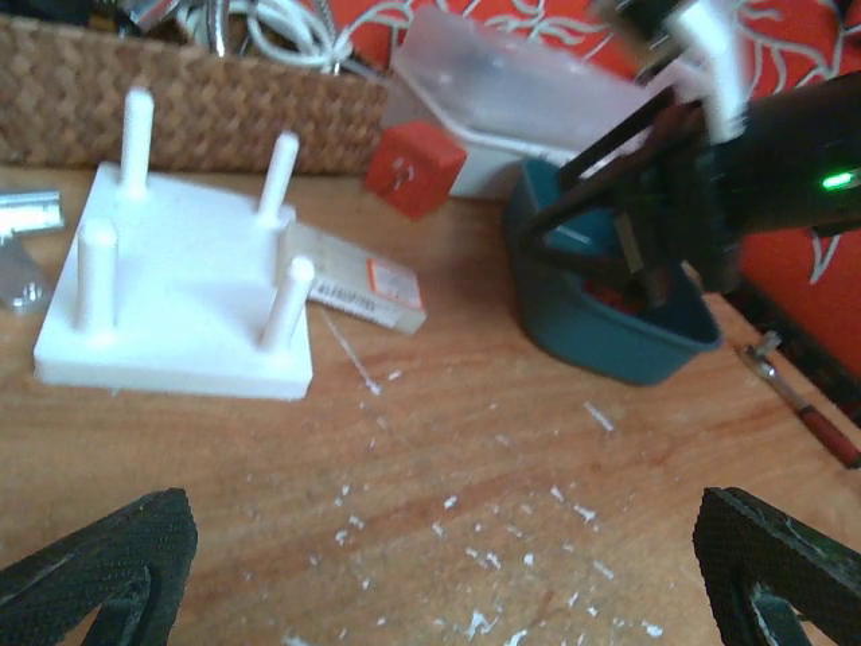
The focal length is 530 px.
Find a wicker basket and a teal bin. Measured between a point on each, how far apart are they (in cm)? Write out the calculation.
Wicker basket: pixel (67, 77), depth ~ 28.5 cm
Teal bin: pixel (635, 349), depth ~ 38.5 cm
Gap across the image ~ 38.0 cm
Depth gap = 38.5 - 28.5 = 10.0 cm
Distance = sqrt(gap across the image**2 + depth gap**2) = sqrt(38.0**2 + 10.0**2) = 39.3 cm
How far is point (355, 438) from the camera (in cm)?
27.6
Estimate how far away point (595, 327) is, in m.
0.37
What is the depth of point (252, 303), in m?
0.29
